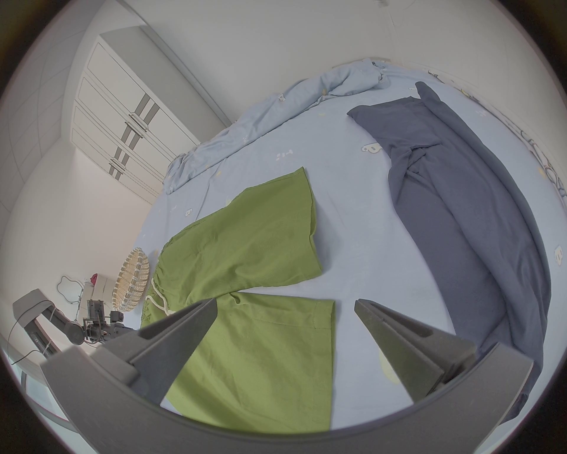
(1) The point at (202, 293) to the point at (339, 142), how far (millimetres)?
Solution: Straight line: 416 millimetres.
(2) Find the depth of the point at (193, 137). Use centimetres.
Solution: Somewhere near 105.4 centimetres.
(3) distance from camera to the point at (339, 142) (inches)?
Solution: Roughly 12.5 inches from the viewpoint.
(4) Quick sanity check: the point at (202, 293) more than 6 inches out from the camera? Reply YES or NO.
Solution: YES.
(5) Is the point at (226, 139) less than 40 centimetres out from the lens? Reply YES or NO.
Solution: NO.
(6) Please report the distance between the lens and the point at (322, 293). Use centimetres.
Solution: Maybe 18.2 centimetres.
